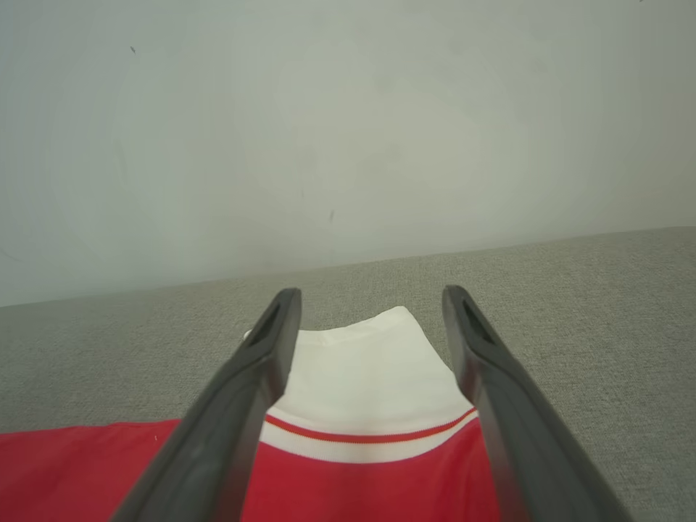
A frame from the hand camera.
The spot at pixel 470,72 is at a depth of 365 mm.
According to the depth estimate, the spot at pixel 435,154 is 415 mm from the camera.
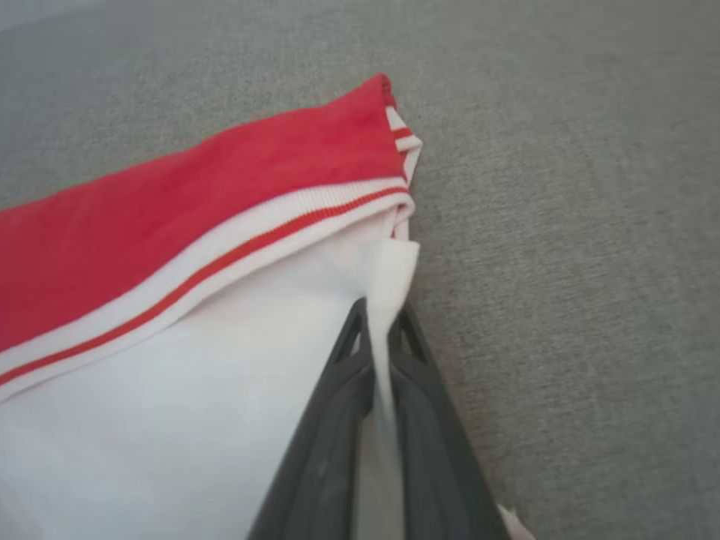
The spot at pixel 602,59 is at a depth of 152 mm.
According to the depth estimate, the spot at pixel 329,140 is 134 mm from the camera.
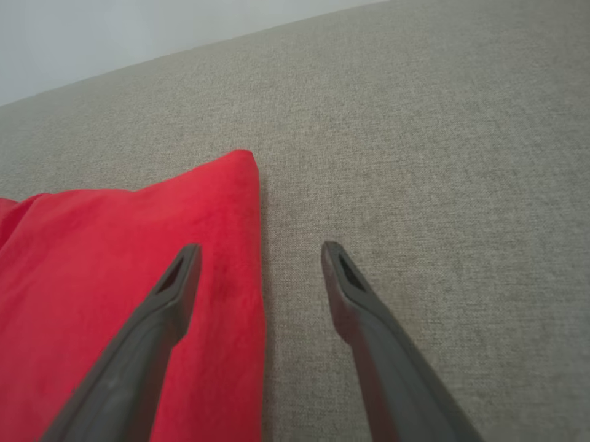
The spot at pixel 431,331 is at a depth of 119 mm.
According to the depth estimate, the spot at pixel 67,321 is 127 mm from the camera.
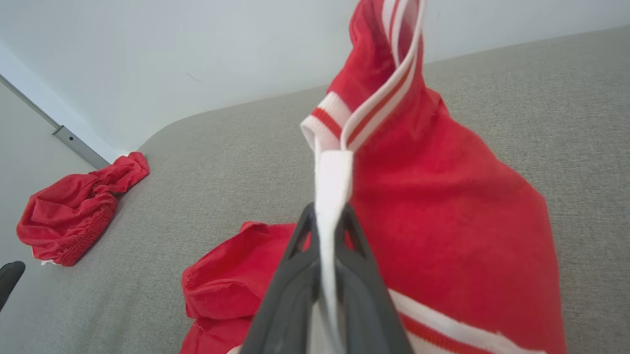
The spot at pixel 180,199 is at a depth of 393 mm.
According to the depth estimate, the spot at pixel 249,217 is 310 mm from the camera.
